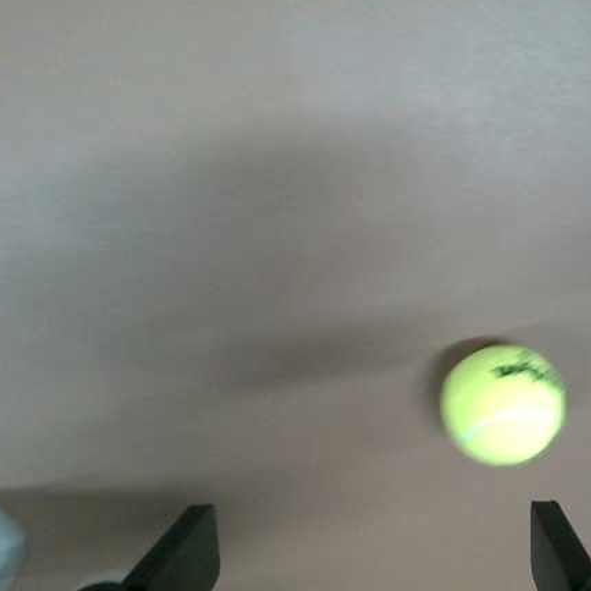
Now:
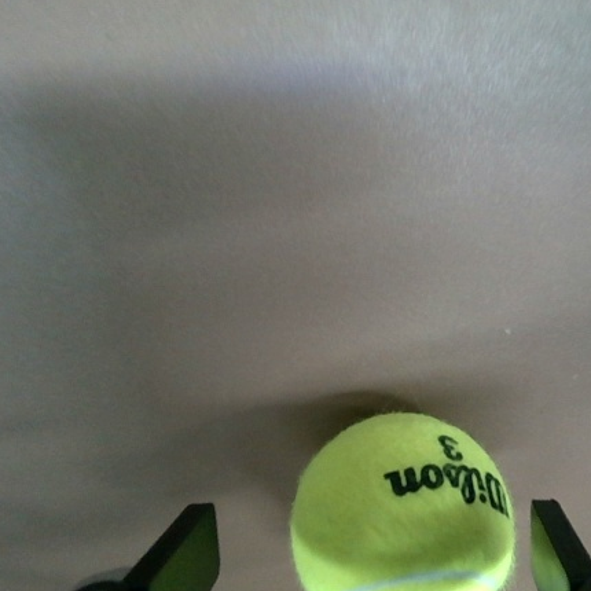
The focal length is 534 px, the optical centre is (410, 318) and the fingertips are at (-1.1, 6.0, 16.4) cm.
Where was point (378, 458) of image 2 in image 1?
[489, 362]
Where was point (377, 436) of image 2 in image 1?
[489, 352]
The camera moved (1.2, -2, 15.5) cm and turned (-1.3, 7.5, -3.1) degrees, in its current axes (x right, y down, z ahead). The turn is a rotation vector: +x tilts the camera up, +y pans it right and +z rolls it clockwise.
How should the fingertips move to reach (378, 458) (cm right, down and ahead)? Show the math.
In image 1: (489, 362)
Lens distortion: small
Corrected for the turn = (489, 362) rotated by (1.3, -7.5, 3.1) degrees = (416, 352)
Shift in y = 352 - 458 = -106 px
Pixels from centre = 352 - 318 = 34 px
Depth = (focal length * move down - pixels from centre * move ahead) / shift = (534 * (-2) - 34 * 15.5) / (-106) = (-1068 - 527) / (-106) = -1595 / (-106) = 15.0 cm
Right of the camera = (x - centre x) * depth / focal length = (378 - 410) * 15.0 / 534 = -0.9 cm
Down from the camera = (y - centre y) * depth / focal length = (458 - 318) * 15.0 / 534 = 3.9 cm
From the fingertips = (right, down, depth) - fingertips = (-0.9, 3.9, 15.0) - (-1.1, 6.0, 16.4) = (0.2, -2.1, -1.4) cm
Would closing now pinch that exact spot? no
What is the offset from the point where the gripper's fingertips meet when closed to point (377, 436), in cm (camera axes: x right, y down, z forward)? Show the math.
In image 1: (489, 352)
Lens distortion: small
Corrected for the turn = (489, 352) rotated by (1.3, -7.5, 3.1) degrees = (417, 342)
Shift in y = 342 - 436 = -94 px
Pixels from centre = 342 - 318 = 24 px
Depth = (focal length * move down - pixels from centre * move ahead) / shift = (534 * (-2) - 24 * 15.5) / (-94) = (-1068 - 372) / (-94) = -1440 / (-94) = 15.3 cm
Right of the camera = (x - centre x) * depth / focal length = (377 - 410) * 15.3 / 534 = -0.9 cm
Down from the camera = (y - centre y) * depth / focal length = (436 - 318) * 15.3 / 534 = 3.4 cm
From the fingertips = (right, down, depth) - fingertips = (-0.9, 3.4, 15.3) - (-1.1, 6.0, 16.4) = (0.2, -2.6, -1.1) cm
Would closing now pinch that exact spot? no
